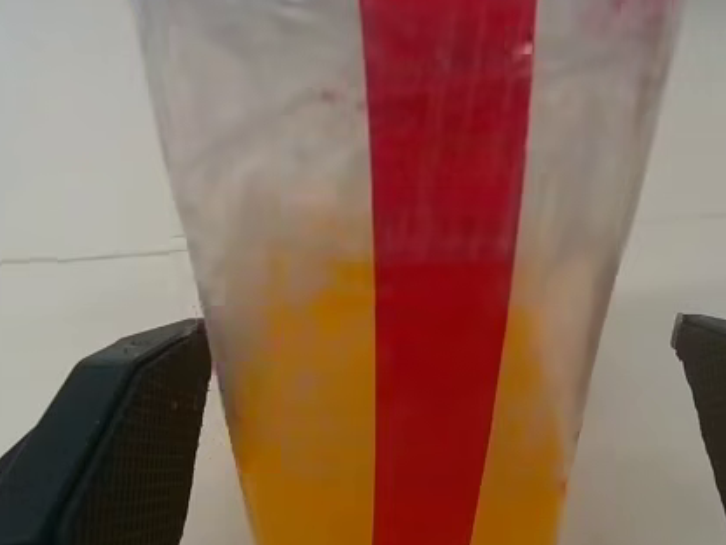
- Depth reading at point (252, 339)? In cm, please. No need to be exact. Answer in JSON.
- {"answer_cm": 7}
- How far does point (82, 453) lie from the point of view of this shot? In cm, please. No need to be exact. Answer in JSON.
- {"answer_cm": 6}
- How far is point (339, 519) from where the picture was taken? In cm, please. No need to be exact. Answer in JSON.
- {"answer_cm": 8}
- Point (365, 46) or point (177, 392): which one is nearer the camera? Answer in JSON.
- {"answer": "point (365, 46)"}
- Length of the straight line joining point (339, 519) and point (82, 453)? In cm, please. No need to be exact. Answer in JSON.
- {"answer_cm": 3}
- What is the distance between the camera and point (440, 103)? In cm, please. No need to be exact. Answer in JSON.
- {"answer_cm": 6}
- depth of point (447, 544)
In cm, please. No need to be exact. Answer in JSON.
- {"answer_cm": 8}
